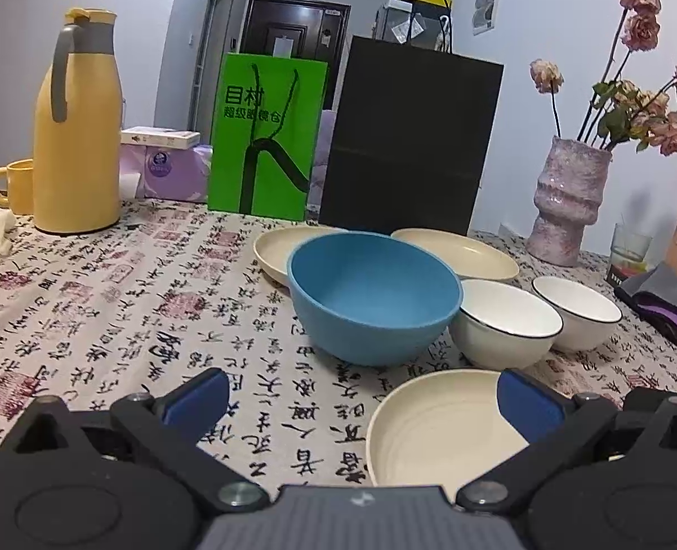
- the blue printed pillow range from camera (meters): no blue printed pillow in view
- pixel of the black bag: (x=412, y=135)
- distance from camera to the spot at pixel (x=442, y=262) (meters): 0.386
